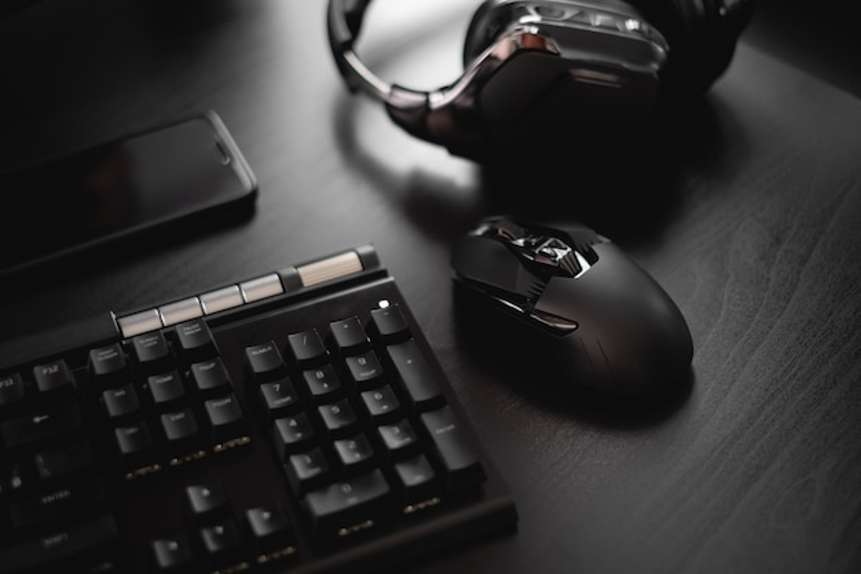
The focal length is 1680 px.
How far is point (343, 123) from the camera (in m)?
0.907
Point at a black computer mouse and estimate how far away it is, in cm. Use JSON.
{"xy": [572, 306], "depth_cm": 74.0}
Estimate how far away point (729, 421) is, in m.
0.742
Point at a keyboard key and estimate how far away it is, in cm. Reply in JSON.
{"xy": [58, 503], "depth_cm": 66.2}
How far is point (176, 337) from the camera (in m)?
0.723
